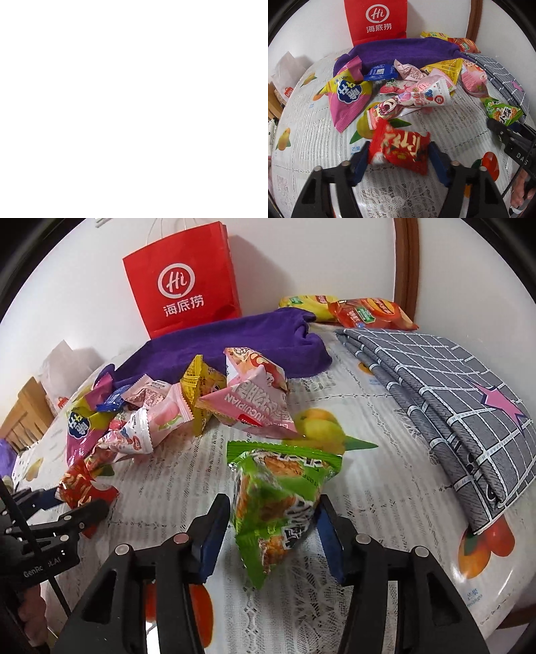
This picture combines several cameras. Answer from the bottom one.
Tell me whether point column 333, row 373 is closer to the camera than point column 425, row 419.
no
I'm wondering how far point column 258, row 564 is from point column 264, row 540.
14 millimetres
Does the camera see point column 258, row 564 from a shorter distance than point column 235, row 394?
yes
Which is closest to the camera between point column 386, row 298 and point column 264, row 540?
point column 264, row 540
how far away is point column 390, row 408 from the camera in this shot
184 millimetres
